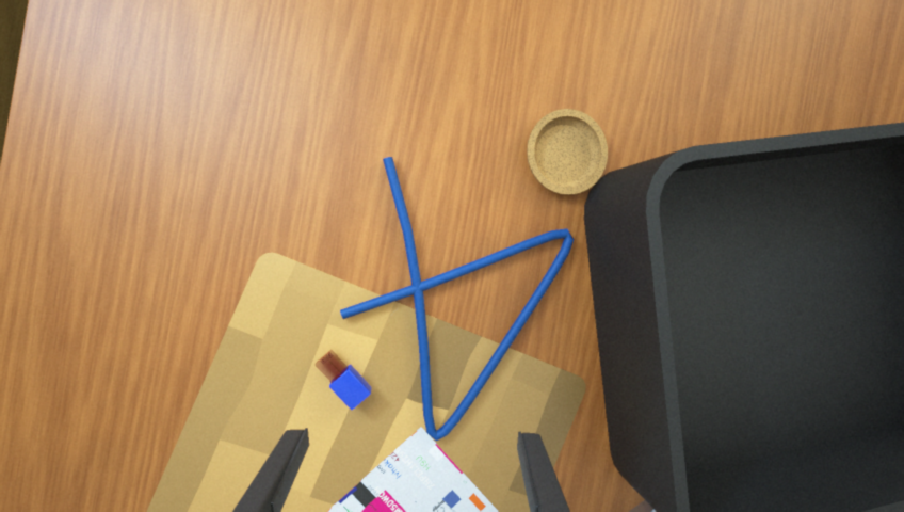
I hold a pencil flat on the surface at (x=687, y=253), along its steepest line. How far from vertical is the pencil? Approximately 90 degrees
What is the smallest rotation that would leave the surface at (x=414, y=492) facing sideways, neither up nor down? Approximately 90 degrees
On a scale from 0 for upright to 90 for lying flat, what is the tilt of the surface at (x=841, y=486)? Approximately 0 degrees
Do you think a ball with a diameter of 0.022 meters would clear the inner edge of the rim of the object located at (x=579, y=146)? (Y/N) Y
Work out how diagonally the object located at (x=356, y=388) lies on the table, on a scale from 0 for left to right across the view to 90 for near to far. Approximately 50 degrees
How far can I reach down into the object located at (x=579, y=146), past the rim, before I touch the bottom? Approximately 0.007 meters
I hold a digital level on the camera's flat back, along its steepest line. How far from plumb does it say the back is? Approximately 81 degrees
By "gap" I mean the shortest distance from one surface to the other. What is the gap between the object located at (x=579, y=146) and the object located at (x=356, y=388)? Approximately 0.166 meters
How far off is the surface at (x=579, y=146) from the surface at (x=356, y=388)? Approximately 0.210 meters
